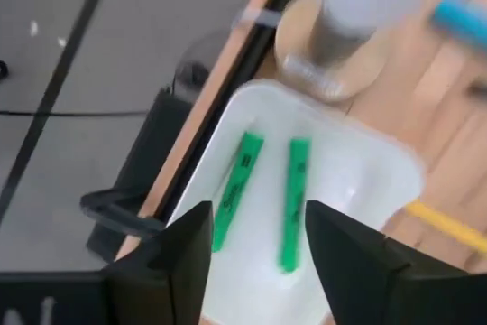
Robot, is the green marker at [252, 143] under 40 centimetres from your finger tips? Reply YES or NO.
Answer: YES.
